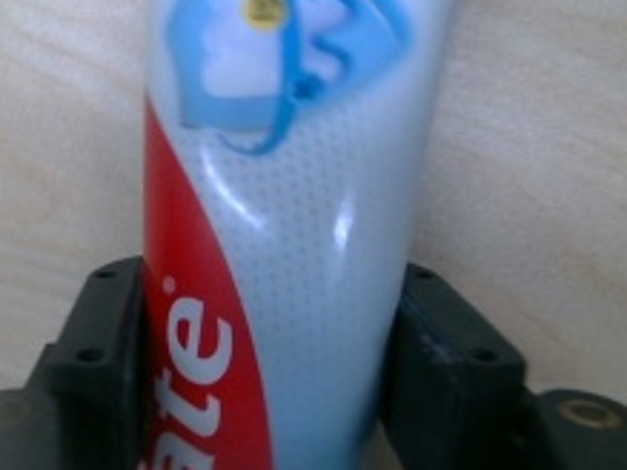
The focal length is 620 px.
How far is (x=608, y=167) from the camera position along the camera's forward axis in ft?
0.370

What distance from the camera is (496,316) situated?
0.115 m

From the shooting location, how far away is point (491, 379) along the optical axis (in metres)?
0.070

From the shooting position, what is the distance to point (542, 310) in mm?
115

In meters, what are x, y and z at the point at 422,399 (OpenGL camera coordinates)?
(0.013, -0.020, -0.076)

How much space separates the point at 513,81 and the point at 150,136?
65 millimetres

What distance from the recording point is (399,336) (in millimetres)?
82

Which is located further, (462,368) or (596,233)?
(596,233)

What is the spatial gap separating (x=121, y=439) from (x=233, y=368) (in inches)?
0.58

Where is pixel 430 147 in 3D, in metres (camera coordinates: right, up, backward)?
(0.019, 0.015, -0.111)

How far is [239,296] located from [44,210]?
0.194ft

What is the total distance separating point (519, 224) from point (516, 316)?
16mm

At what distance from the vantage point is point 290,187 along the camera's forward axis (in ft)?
0.224

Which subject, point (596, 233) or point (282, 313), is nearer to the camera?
point (282, 313)

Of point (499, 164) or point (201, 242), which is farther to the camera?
point (499, 164)

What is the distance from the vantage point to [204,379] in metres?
0.072

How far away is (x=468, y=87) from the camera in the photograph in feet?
0.362

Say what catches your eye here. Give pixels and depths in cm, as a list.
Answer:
- tube (282, 282): 6.9 cm
